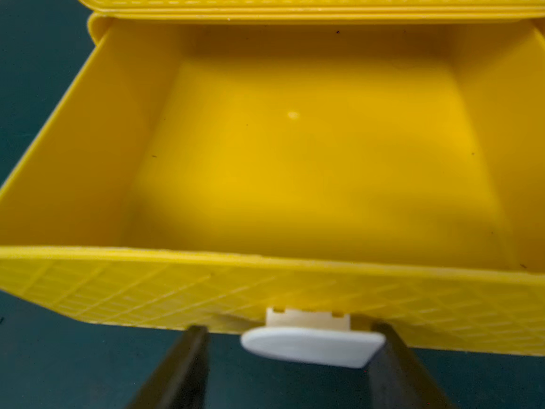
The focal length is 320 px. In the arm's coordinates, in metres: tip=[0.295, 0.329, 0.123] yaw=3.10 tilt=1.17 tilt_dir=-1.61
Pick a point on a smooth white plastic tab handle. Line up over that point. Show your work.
Smooth white plastic tab handle: pixel (310, 346)
Spot straight below the gripper: (292, 352)
Gap right in the image ≈ 0.005 m
Gap up in the image ≈ -0.001 m
Image right, in the arm's axes = (cos(yaw), sin(yaw)) = (cos(3.10), sin(3.10)) = (-0.999, 0.042)
Image up, in the arm's axes = (-sin(yaw), cos(yaw)) = (-0.042, -0.999)
Move = gap right × image right + gap up × image up = 0.005 × (-0.999, 0.042) + (-0.001) × (-0.042, -0.999) = (-0.005, 0.001) m
Goal = tip + move = (0.295, 0.329) + (-0.005, 0.001) = (0.290, 0.330) m
Distance to move = √((-0.005)² + 0.001²) = 0.005 m
Lined up before the move (within 0.02 m)? 0.005 < 0.02, so yes
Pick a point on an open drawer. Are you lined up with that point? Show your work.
Open drawer: pixel (308, 164)
Spot straight below the gripper: (292, 352)
Gap right in the image ≈ 0.011 m
Gap up in the image ≈ 0.089 m
Image right, in the arm's axes = (cos(yaw), sin(yaw)) = (cos(3.10), sin(3.10)) = (-0.999, 0.042)
Image up, in the arm's axes = (-sin(yaw), cos(yaw)) = (-0.042, -0.999)
Move = gap right × image right + gap up × image up = 0.011 × (-0.999, 0.042) + 0.089 × (-0.042, -0.999) = (-0.015, -0.088) m
Goal = tip + move = (0.295, 0.329) + (-0.015, -0.088) = (0.280, 0.241) m
Distance to move = √((-0.015)² + (-0.088)²) = 0.089 m
Lined up (within 0.02 m)? 0.089 ≥ 0.02, so no
